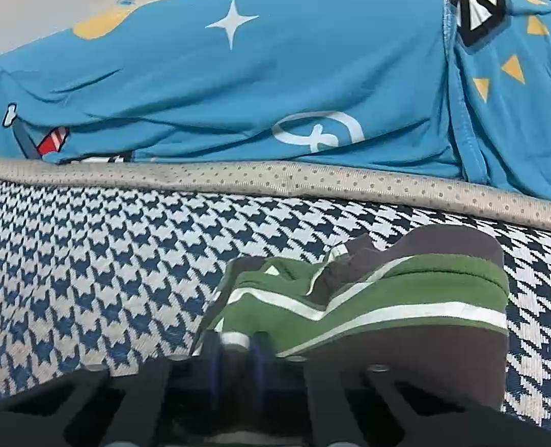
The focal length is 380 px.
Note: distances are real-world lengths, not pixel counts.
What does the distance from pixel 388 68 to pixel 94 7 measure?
1.272ft

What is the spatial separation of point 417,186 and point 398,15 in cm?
13.2

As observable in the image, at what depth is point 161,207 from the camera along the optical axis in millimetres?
297

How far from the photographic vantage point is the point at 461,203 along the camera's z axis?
0.248m

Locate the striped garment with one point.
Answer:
(371, 299)

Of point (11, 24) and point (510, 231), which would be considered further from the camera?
point (11, 24)

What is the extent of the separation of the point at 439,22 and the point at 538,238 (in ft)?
0.554

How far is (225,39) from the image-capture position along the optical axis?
302mm

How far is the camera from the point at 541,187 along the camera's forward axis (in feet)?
0.781

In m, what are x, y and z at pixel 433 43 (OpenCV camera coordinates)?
(0.120, -0.134, 0.242)

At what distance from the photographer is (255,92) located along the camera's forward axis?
0.303m

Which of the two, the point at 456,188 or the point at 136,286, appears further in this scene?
the point at 456,188

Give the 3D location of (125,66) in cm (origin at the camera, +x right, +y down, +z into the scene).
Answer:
(-14.8, -16.3, 34.2)

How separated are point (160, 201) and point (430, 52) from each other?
0.808 ft

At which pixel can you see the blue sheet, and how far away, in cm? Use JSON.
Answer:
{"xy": [228, 82], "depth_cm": 30.9}

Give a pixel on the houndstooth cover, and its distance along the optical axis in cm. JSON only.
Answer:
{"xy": [24, 284], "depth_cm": 23.3}

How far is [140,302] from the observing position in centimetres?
21.2

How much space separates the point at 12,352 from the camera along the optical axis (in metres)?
0.180

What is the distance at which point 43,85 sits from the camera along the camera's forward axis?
38.5 cm

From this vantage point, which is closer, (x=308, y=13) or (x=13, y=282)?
(x=13, y=282)
